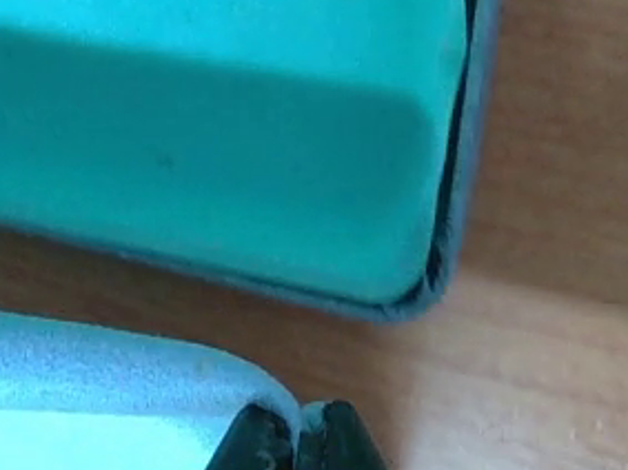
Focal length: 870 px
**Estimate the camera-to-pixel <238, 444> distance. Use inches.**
It's roughly 3.3 in from the lens.

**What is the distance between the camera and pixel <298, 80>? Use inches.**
About 4.8 in from the camera.

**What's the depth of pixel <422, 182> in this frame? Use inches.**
Around 4.7 in.

